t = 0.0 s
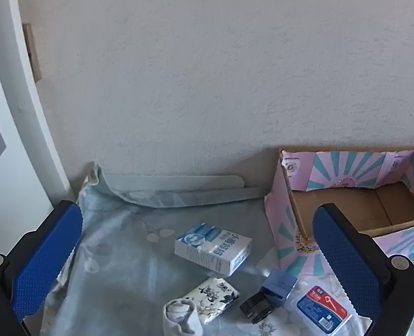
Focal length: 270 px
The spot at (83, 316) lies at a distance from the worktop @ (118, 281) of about eight centimetres.
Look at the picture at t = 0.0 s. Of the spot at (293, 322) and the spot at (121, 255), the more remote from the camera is the spot at (121, 255).
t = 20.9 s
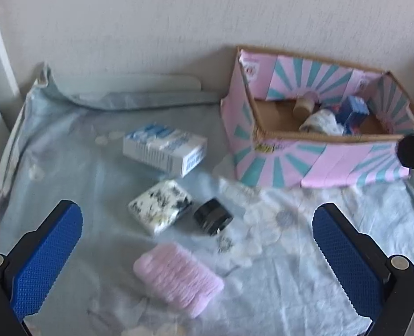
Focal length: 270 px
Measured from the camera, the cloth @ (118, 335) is twenty-four centimetres away.
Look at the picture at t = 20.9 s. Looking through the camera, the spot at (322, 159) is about thirty-two centimetres away.
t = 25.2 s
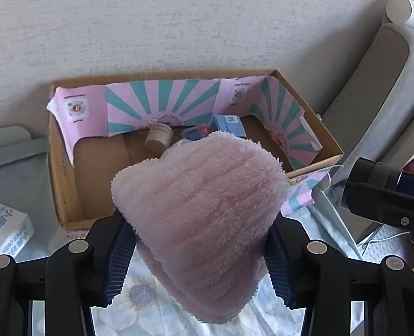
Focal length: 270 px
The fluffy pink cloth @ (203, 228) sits nine centimetres from the camera.
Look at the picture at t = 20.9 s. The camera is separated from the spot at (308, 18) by thirty-four centimetres.
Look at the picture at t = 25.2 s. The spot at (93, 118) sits thirty-one centimetres from the camera.
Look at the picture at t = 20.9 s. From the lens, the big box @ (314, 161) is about thirty-two centimetres away.
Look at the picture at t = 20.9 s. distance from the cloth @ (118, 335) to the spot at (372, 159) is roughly thirty-nine centimetres
